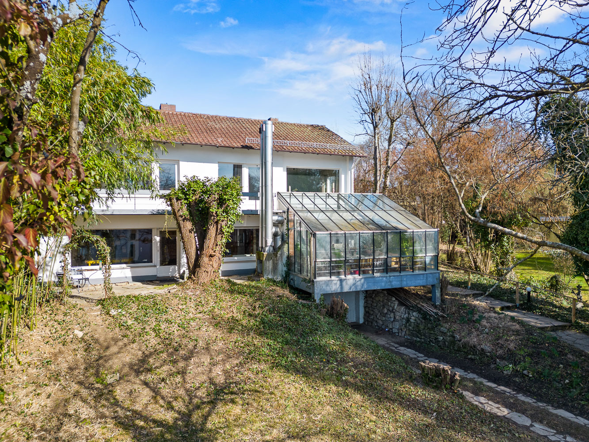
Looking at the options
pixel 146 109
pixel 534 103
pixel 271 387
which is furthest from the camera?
pixel 146 109

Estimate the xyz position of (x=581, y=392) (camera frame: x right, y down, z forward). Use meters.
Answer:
(6.64, 3.96, 8.47)

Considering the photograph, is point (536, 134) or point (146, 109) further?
point (146, 109)

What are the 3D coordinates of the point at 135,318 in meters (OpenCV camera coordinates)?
(-3.87, 2.36, 8.92)

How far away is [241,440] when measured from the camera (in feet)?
17.2

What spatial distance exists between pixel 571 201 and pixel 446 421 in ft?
34.8

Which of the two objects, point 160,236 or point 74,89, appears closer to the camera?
point 74,89

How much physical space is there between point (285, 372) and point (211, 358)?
1.57 meters

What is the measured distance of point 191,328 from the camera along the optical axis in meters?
8.77

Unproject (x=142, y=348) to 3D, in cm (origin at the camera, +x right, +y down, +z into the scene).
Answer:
(-316, 267, 764)

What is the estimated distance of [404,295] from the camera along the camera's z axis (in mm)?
13461

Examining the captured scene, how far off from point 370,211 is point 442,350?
5767 millimetres

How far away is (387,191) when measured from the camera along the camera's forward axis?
79.0ft

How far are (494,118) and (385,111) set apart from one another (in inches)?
681

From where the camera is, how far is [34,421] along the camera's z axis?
5098 mm

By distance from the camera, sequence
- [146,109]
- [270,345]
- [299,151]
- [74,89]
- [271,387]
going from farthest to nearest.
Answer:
[299,151] > [146,109] > [270,345] > [271,387] > [74,89]

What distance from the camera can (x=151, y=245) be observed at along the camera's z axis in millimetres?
15156

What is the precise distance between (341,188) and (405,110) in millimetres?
7160

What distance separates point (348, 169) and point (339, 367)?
459 inches

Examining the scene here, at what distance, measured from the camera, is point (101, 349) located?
7.46 m

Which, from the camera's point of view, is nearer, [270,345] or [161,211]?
[270,345]

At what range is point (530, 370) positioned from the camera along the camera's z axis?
9.41m

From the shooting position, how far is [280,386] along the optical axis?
6973mm
